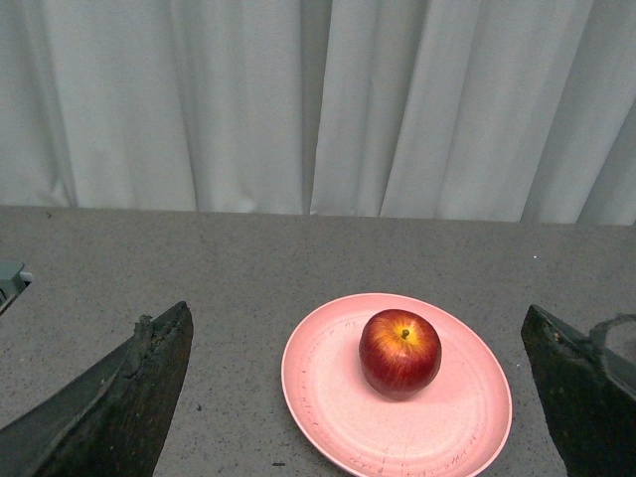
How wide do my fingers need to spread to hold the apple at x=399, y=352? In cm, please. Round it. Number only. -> 8
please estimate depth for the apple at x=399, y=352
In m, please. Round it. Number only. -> 0.36
